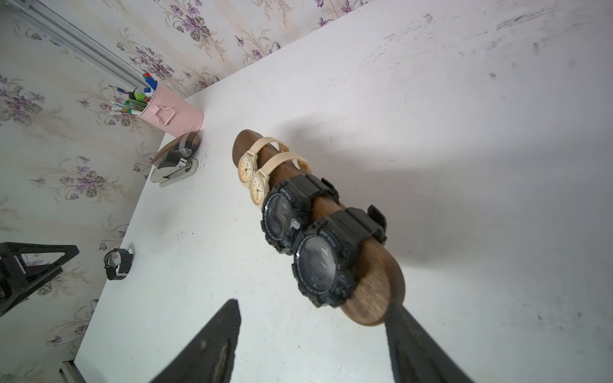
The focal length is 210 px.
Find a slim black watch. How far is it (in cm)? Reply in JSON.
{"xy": [117, 263], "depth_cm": 51.5}
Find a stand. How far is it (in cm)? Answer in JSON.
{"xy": [382, 291], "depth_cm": 13.5}
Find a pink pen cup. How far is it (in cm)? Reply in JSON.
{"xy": [172, 114], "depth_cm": 50.7}
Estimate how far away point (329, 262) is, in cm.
14.6
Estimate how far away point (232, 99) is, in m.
0.52
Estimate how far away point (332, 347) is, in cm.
21.9
